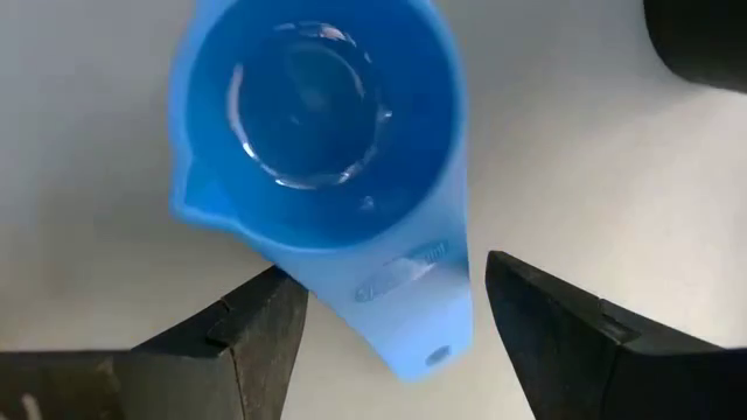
<question>Is the blue measuring cup at x=318, y=89 leftward or rightward of the gripper?</question>
<answer>Left</answer>
<question>From the tips of the fingers, how far forward along the approach axis is the blue measuring cup at x=318, y=89?</question>
<answer>7mm</answer>
